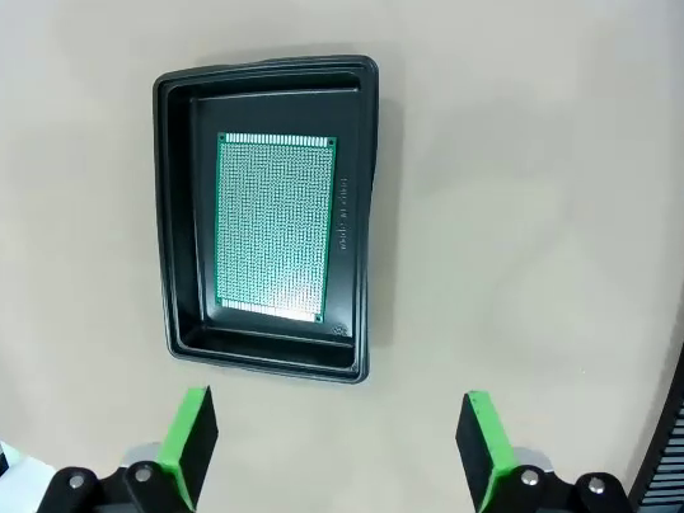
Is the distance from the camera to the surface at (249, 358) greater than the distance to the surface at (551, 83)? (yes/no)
Yes
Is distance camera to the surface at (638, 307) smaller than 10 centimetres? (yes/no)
No
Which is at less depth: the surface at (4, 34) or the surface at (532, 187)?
The surface at (532, 187)
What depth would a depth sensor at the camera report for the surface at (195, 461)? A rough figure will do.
Approx. 11 centimetres
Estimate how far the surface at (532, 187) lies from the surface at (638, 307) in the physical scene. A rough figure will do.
Approx. 11 centimetres
